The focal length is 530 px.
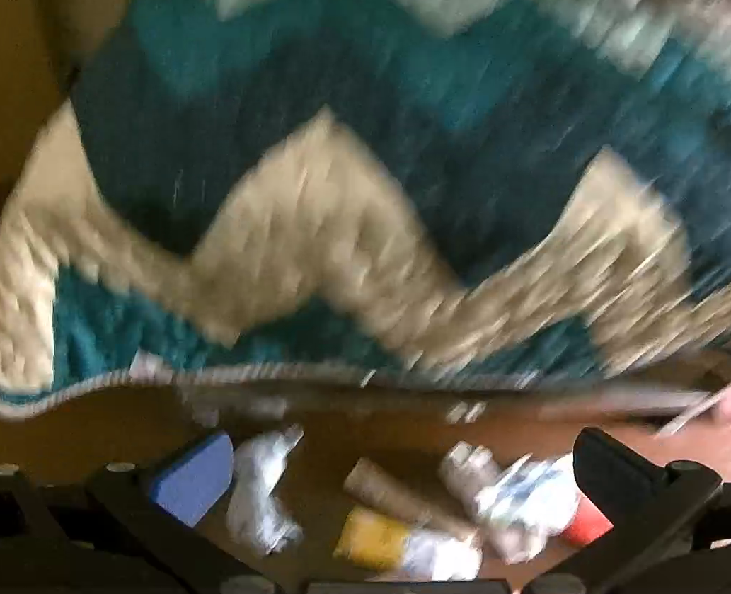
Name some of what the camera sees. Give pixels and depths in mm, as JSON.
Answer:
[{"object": "crumpled printed wrapper", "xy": [516, 496], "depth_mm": 498}, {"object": "cardboard tube", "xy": [384, 488], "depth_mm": 527}, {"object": "crumpled white paper", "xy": [262, 493], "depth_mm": 499}, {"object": "brown floor", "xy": [78, 429], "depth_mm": 553}]

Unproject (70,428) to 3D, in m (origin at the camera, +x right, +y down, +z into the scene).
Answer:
(-0.357, 0.155, 0.553)

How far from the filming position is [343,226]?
248mm

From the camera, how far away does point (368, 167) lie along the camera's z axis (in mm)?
245

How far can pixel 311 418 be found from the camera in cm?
56.5

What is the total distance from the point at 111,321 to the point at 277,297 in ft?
0.35

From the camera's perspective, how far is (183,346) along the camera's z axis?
0.33 meters

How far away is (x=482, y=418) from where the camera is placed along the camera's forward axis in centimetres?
57.3

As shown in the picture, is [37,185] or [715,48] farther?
[715,48]

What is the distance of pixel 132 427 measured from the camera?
557mm

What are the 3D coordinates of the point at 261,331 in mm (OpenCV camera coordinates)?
(-64, 21, 324)

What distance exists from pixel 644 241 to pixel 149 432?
0.53 m

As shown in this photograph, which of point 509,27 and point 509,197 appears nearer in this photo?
point 509,197

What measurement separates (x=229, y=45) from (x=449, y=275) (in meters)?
0.19

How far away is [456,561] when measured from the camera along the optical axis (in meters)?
0.46

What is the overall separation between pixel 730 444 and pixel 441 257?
58.8 centimetres

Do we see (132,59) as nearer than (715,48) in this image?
Yes

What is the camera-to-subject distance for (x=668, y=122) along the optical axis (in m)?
0.29
